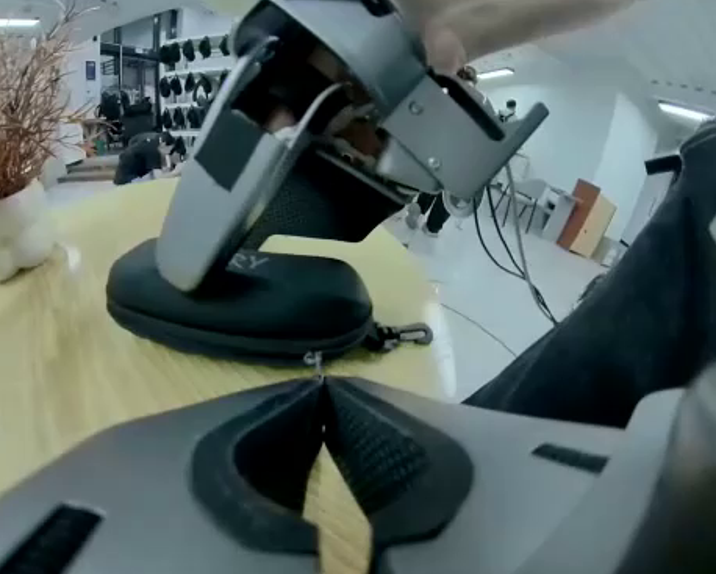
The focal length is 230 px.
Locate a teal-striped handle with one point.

not visible

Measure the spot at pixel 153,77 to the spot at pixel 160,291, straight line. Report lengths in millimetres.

5446 mm

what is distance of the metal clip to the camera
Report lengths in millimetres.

175 mm

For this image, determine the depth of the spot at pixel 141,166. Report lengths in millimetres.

1317 mm

